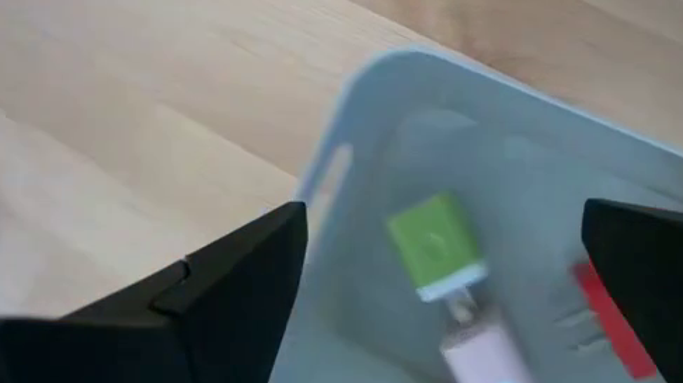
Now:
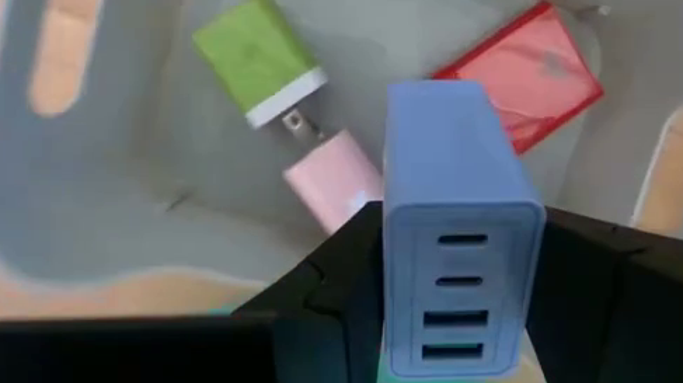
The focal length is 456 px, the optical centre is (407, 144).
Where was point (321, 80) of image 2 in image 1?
[484, 273]
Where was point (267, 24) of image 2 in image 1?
[446, 220]
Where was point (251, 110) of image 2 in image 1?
[423, 286]
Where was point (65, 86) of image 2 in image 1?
hidden
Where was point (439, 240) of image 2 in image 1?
out of view
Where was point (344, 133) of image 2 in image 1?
[498, 322]
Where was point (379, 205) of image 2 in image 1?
on the gripper
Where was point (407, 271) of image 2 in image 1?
out of view
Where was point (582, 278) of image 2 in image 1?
on the gripper
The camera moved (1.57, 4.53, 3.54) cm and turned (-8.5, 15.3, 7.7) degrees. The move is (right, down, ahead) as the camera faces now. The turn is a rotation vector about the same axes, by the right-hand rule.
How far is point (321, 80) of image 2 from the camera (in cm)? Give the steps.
Same point in image 1: (484, 273)
Lens distortion: small
Without the rotation = (484, 273) rotated by (8.5, -15.3, -7.7) degrees = (373, 198)
Disparity in y = 198 − 80 = 118 px
Pixels from centre = 198 − 144 = 54 px
Depth = (focal length × move down − pixels from centre × move ahead) / disparity = (456 × 4.53 − 54 × 3.54) / 118 = (2065.68 − 191.16) / 118 = 1874.52 / 118 = 15.9 cm
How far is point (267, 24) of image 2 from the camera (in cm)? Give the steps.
Same point in image 1: (446, 220)
Lens distortion: small
Without the rotation = (446, 220) rotated by (8.5, -15.3, -7.7) degrees = (329, 154)
Disparity in y = 154 − 24 = 130 px
Pixels from centre = 154 − 144 = 10 px
Depth = (focal length × move down − pixels from centre × move ahead) / disparity = (456 × 4.53 − 10 × 3.54) / 130 = (2065.68 − 35.4) / 130 = 2030.28 / 130 = 15.6 cm
